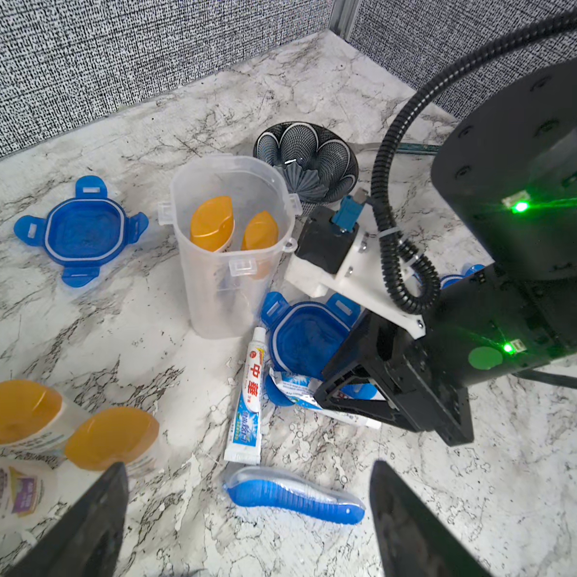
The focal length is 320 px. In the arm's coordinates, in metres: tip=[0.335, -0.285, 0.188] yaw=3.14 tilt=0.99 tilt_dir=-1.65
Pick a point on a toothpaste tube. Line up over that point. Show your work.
Toothpaste tube: pixel (243, 447)
Going straight down, the gripper lands at: (214, 485)
Gap right in the image ~ 0.021 m
Gap up in the image ~ 0.025 m
Image right, in the arm's axes = (cos(yaw), sin(yaw)) = (cos(3.14), sin(3.14)) = (-1.000, 0.002)
Image up, in the arm's axes = (-sin(yaw), cos(yaw)) = (-0.002, -1.000)
Move = gap right * image right + gap up * image up = 0.021 * (-1.000, 0.002) + 0.025 * (-0.002, -1.000) = (-0.021, -0.025) m
Target = tip + move = (0.335, -0.285) + (-0.021, -0.025) = (0.314, -0.310) m
Length of the move = sqrt((-0.021)**2 + (-0.025)**2) = 0.033 m
Lined up to begin with (within 0.02 m)? 0.033 >= 0.02, so no
